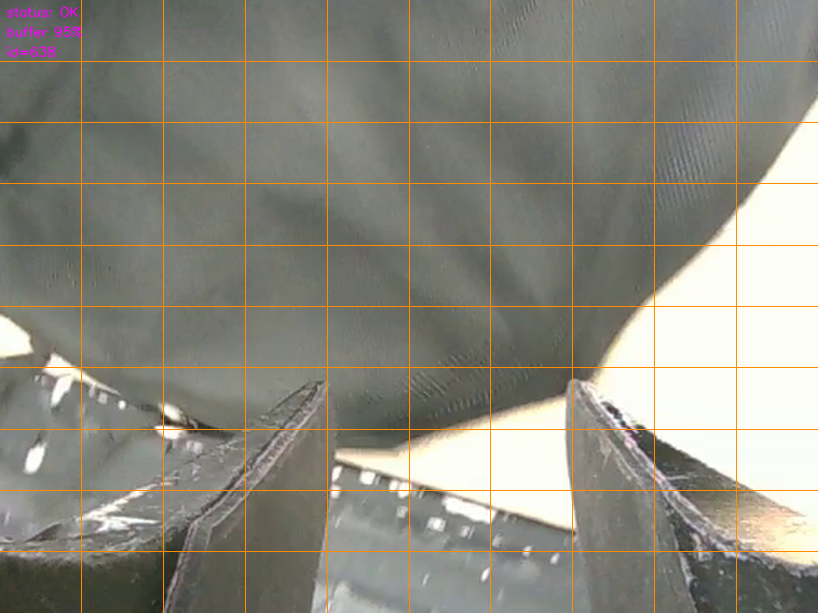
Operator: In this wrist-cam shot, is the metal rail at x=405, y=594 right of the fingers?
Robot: No
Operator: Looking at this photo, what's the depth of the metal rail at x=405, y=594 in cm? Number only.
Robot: 24.6
